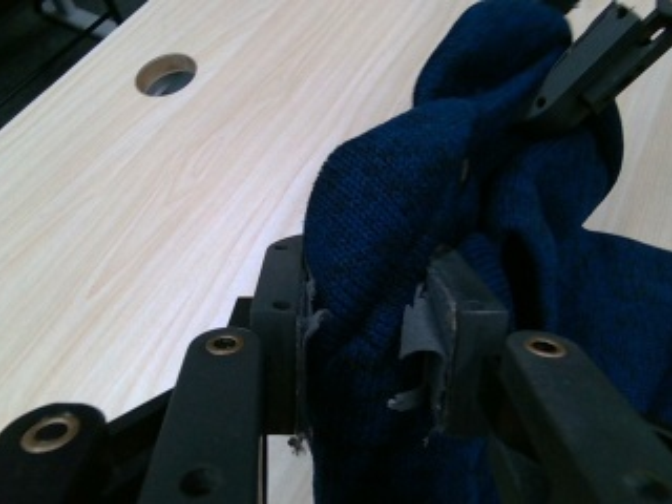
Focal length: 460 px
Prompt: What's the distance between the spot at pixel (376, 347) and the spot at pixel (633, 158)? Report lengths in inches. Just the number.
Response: 10.7

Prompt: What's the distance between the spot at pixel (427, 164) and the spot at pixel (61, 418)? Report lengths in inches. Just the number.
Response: 2.7

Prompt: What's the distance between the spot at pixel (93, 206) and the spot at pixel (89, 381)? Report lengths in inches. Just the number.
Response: 4.6

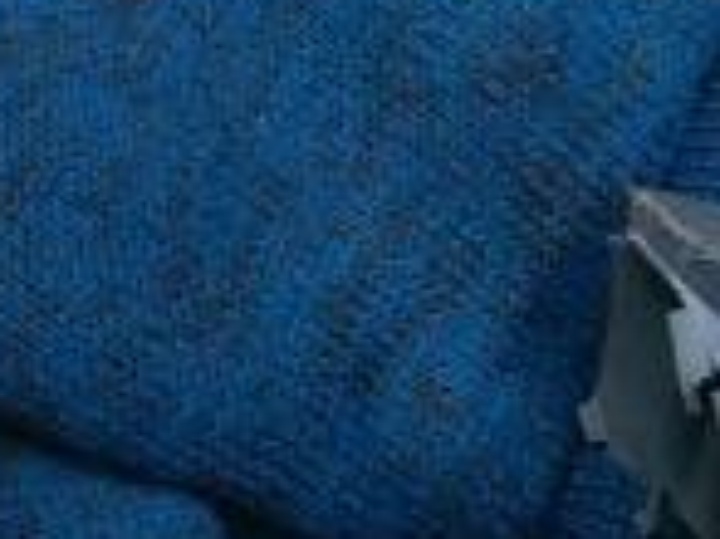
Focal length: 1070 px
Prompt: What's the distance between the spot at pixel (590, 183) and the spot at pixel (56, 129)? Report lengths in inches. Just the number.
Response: 2.3

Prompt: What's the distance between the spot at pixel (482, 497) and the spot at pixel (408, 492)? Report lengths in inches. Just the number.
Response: 0.3

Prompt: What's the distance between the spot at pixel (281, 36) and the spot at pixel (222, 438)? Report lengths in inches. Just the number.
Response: 1.8

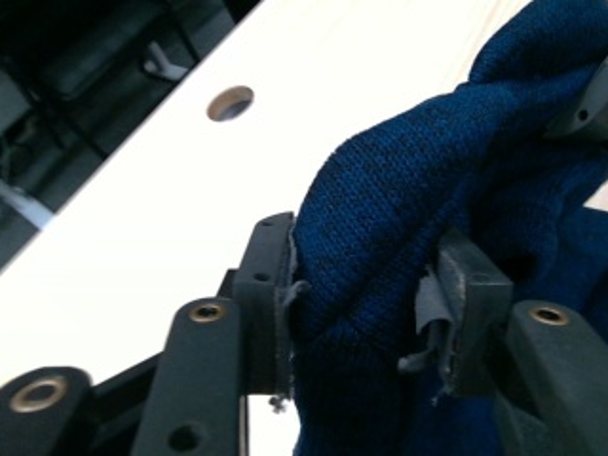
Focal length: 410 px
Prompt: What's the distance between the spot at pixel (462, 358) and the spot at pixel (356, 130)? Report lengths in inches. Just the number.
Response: 10.9

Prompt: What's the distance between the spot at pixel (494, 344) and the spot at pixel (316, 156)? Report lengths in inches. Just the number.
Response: 10.6

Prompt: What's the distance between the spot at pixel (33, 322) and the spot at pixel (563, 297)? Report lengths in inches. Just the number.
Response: 14.2

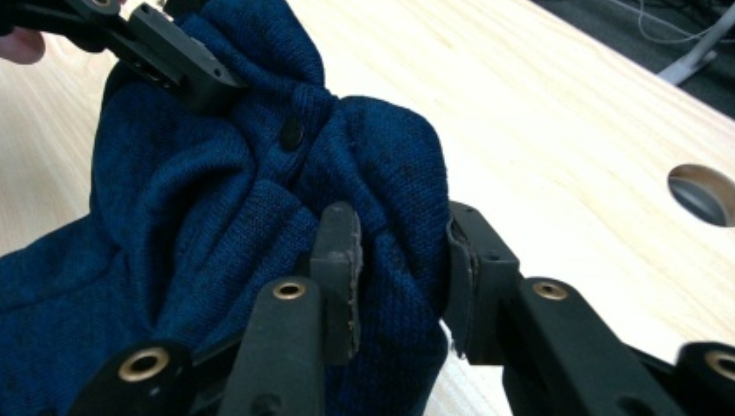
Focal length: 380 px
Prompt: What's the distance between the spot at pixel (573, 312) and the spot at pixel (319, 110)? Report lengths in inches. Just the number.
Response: 3.0

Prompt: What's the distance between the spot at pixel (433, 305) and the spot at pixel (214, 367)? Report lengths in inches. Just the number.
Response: 1.9

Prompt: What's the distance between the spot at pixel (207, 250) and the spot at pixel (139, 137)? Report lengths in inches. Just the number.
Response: 2.9

